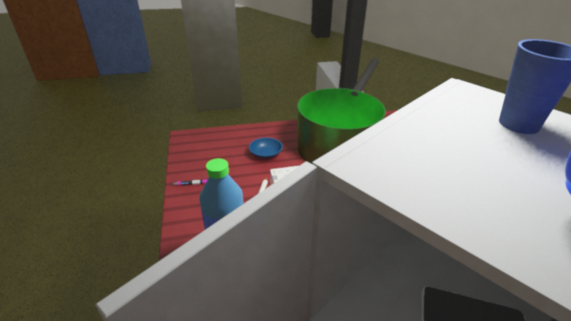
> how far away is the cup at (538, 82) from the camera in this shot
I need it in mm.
375 mm.
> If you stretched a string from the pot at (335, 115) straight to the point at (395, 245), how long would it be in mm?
422 mm.
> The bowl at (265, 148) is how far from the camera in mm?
887 mm.
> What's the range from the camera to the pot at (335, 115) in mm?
948 mm.
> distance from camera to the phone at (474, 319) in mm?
503 mm.
